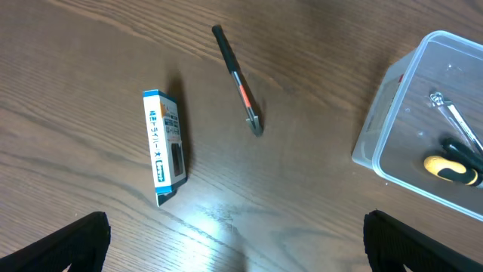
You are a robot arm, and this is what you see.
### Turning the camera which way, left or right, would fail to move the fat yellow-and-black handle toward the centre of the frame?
left

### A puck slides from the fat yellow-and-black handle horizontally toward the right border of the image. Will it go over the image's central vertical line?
no

